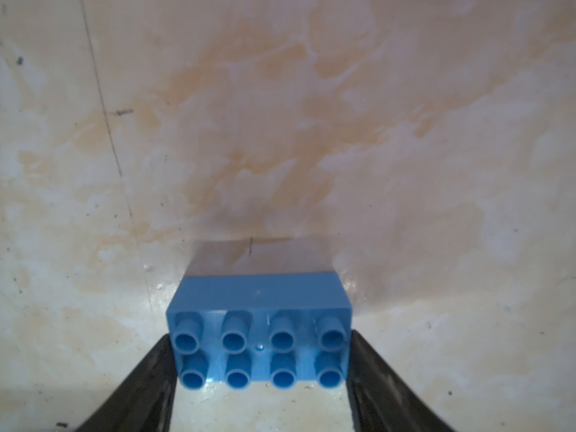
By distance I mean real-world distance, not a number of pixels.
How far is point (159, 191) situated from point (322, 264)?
0.070 m

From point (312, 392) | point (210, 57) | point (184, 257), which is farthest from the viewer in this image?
point (312, 392)

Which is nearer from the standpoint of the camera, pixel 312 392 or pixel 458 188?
pixel 458 188

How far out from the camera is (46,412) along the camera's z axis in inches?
4.68

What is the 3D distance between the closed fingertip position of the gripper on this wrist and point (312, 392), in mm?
51

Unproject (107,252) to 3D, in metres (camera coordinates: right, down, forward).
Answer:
(-0.075, 0.014, 0.092)

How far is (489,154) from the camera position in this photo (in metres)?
0.093

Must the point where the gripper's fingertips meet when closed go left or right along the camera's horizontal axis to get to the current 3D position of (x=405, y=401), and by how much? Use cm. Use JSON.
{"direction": "right", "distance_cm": 4.1}

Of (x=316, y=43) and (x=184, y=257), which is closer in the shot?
(x=316, y=43)

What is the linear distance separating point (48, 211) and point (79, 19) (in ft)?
0.214

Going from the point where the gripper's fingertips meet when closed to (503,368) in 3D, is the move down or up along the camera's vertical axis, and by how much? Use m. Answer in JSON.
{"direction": "down", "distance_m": 0.019}

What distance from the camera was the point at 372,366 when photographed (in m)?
0.080

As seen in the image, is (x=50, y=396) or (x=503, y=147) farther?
(x=50, y=396)

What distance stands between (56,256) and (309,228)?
10.6 cm

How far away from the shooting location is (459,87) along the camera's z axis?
0.085 meters

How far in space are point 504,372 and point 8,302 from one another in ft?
0.758

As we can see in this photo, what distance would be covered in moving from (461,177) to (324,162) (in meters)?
0.050

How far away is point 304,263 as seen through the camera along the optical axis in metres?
0.102

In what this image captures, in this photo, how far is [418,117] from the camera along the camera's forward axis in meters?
0.087

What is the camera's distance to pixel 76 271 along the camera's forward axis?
0.094 metres

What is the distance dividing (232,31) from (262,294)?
82 millimetres

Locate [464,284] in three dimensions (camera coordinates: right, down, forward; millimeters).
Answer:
(72, 26, 111)

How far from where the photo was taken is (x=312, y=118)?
0.083 m

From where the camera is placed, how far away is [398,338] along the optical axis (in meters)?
0.119

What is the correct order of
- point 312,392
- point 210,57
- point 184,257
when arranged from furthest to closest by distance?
point 312,392 → point 184,257 → point 210,57

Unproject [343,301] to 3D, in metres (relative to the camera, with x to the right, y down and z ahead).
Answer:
(0.019, 0.027, 0.088)

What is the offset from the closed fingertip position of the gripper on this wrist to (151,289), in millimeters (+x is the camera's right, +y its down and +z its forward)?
(-48, -18, 3)
